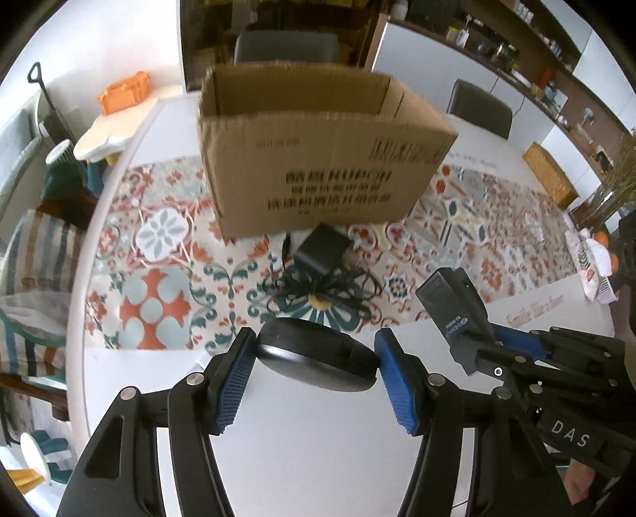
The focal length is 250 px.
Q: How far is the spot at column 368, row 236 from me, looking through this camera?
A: 29.3 cm, roughly.
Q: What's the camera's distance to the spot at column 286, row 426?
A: Roughly 18.8 cm from the viewpoint.
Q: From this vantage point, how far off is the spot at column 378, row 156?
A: 19.5 cm from the camera.
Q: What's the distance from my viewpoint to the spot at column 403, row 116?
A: About 24.9 cm.
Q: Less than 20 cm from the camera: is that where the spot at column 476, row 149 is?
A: No.
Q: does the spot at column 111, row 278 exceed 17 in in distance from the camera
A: No.
